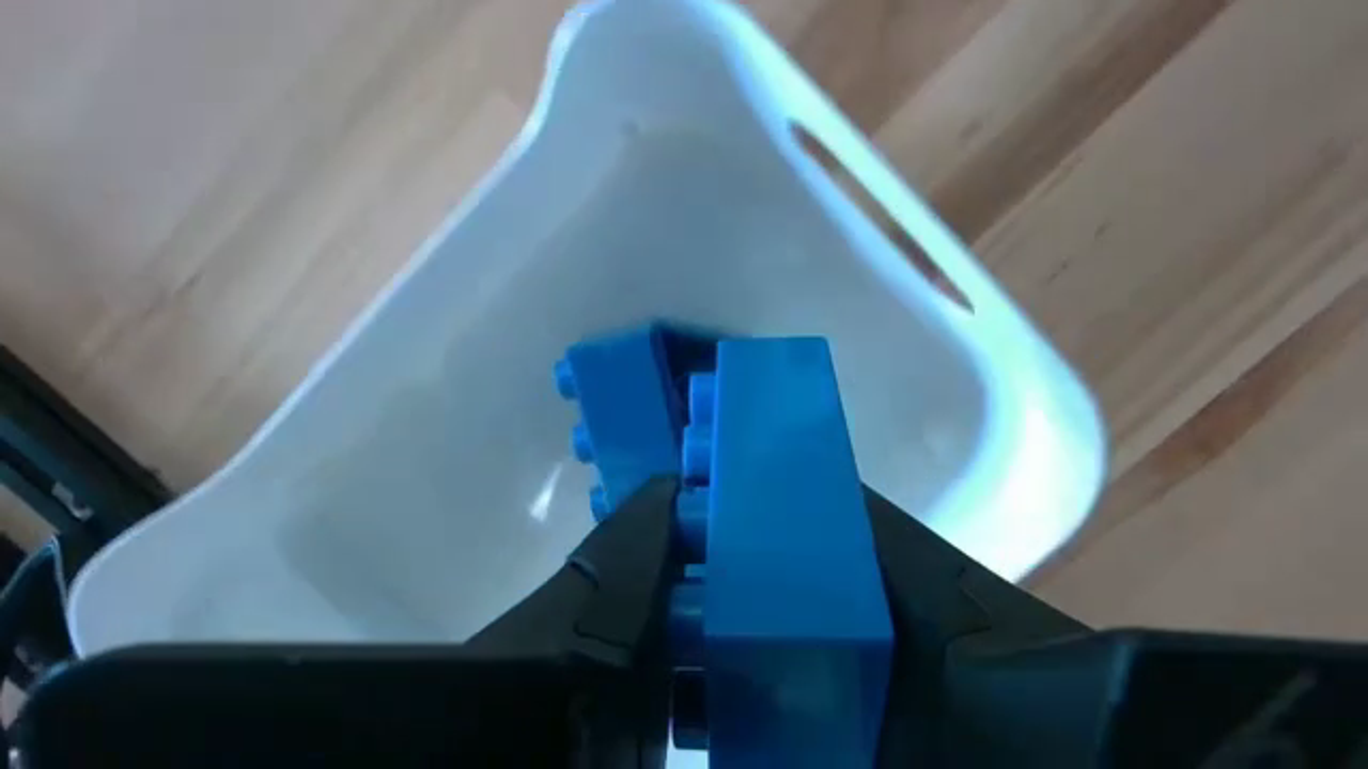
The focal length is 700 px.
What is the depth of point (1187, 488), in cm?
21.8
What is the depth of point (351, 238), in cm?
21.2
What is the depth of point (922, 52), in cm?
19.6
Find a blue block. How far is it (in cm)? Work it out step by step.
Pixel: (796, 605)
Edges: (707, 554), (873, 551)
Size in the image = √((873 - 707)² + (554 - 551)²) = 166 px
Real size ≈ 1.8 cm
Distance = focal length · real size / size in the image = 700 · 1.8 / 166 = 7.6 cm
